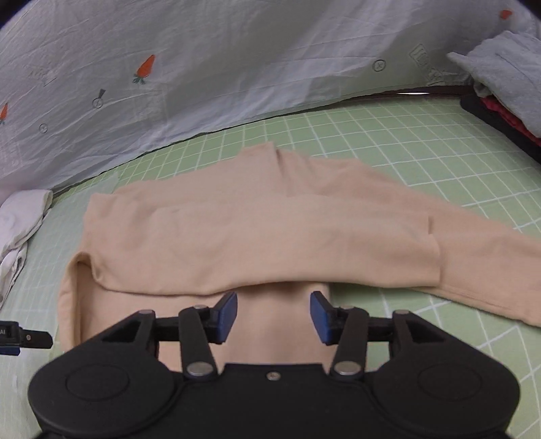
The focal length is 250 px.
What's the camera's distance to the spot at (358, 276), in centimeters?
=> About 17.0 centimeters.
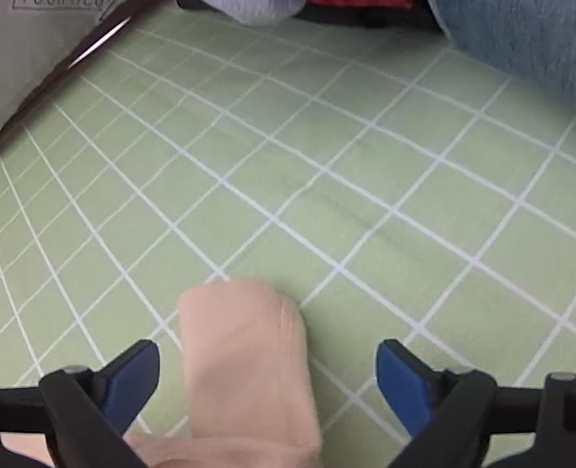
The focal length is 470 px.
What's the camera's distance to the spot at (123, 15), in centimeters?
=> About 43.9 centimeters.
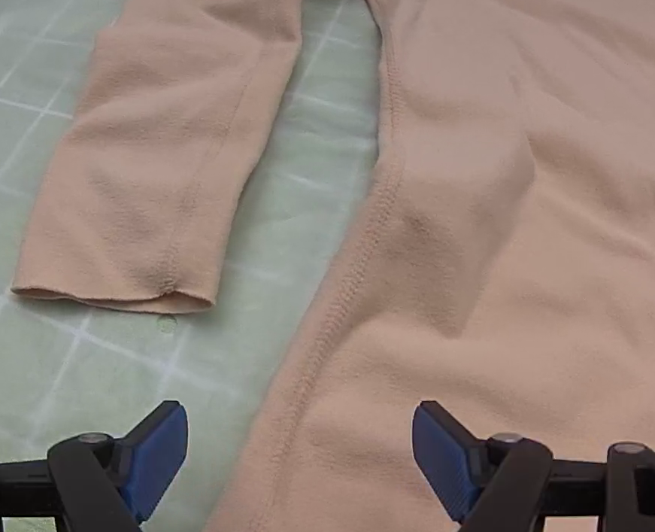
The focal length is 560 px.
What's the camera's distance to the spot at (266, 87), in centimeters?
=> About 23.5 centimeters.
